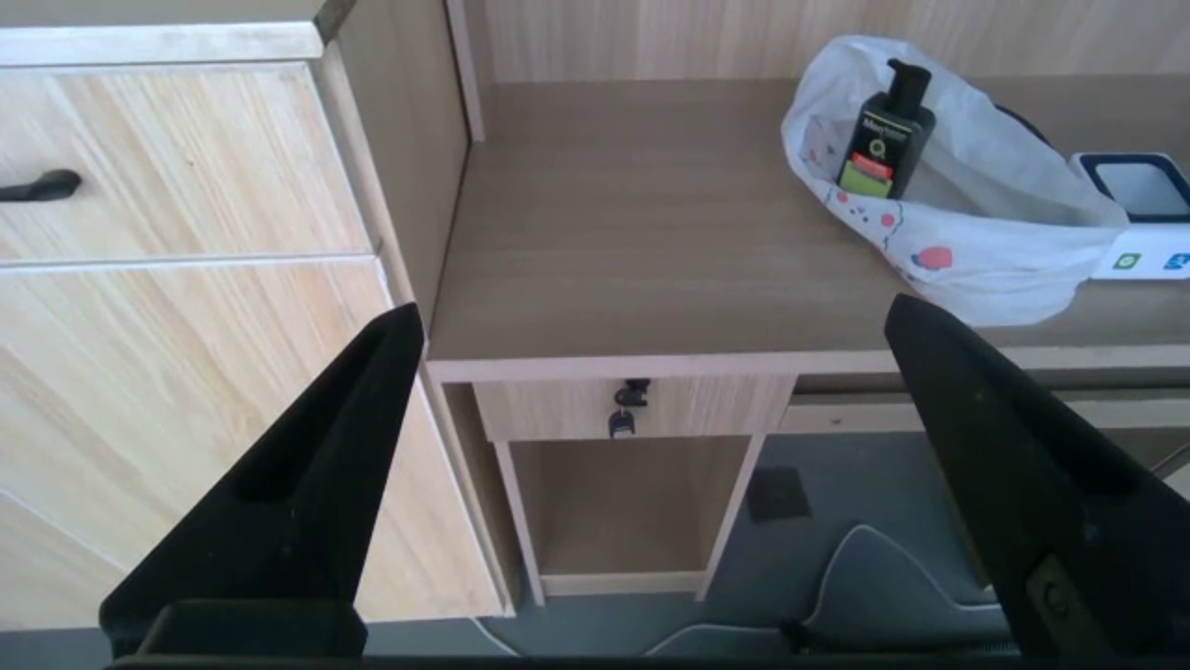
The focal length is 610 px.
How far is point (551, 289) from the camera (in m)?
0.551
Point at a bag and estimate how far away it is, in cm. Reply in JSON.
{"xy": [997, 231], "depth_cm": 47.9}
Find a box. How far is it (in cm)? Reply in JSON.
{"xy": [1138, 179], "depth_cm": 56.3}
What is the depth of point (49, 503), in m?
0.635
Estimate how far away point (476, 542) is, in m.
0.760
